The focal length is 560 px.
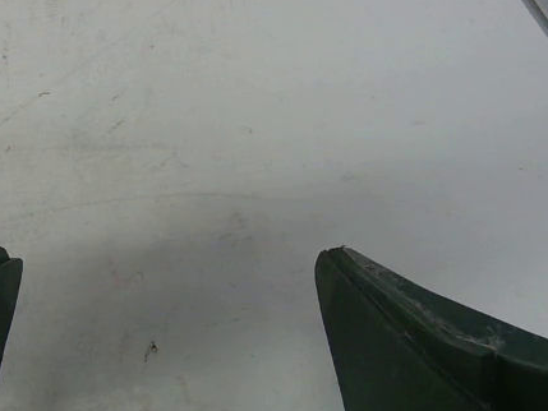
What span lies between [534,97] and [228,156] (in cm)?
14.8

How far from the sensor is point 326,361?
19.6 cm

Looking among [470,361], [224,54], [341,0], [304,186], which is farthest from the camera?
[341,0]

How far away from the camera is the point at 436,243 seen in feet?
0.74

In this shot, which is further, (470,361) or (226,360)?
(226,360)

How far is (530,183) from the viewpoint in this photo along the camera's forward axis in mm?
250

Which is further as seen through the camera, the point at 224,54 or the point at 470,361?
the point at 224,54

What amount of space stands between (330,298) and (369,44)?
0.532ft

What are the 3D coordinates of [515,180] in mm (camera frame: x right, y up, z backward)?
(98, 11, -249)

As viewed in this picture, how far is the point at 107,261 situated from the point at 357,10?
6.86 inches

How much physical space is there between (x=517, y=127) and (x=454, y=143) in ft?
0.11

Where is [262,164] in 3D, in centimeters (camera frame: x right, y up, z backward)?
(-0.5, 1.7, -22.7)

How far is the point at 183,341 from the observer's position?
188mm

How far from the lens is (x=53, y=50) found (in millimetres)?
232

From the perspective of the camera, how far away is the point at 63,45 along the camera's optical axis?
235 mm

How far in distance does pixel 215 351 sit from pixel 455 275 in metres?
0.10

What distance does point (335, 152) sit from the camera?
0.778ft

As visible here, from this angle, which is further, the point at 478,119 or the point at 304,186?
the point at 478,119

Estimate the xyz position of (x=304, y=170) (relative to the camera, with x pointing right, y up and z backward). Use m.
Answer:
(0.011, 0.014, -0.230)

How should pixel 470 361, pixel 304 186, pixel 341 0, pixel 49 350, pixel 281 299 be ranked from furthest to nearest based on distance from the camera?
pixel 341 0
pixel 304 186
pixel 281 299
pixel 49 350
pixel 470 361

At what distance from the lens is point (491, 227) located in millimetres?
236

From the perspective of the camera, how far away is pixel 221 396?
0.18m

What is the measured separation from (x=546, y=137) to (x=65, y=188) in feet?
0.68
